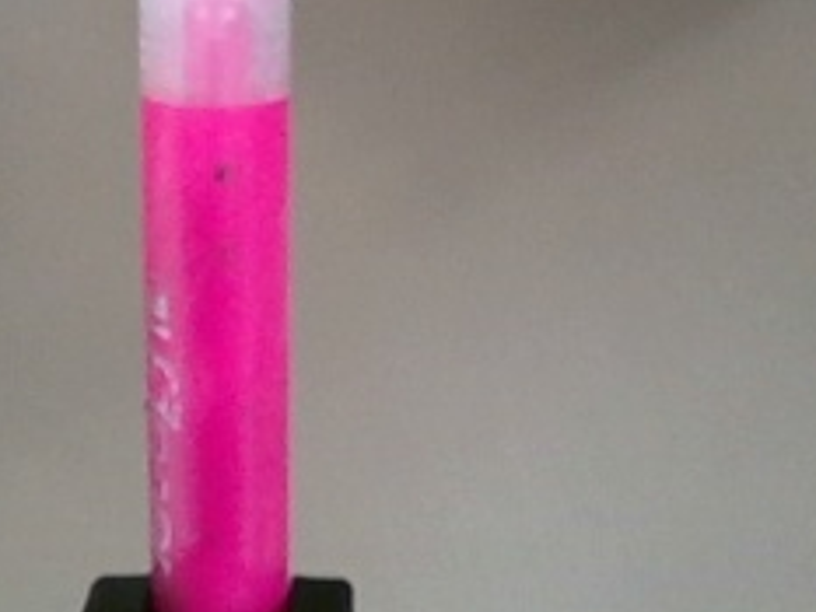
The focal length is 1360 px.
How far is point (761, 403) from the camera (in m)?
0.333
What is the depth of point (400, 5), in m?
0.269
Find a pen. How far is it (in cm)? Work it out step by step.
Pixel: (215, 340)
Edge pixels: (148, 335), (292, 335)
Span in the image = 292 - 148 = 144 px
Physical span ≈ 1.4 cm
Distance = focal length * physical span / span in the image = 1360 * 1.4 / 144 = 13.2 cm
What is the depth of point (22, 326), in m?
0.312
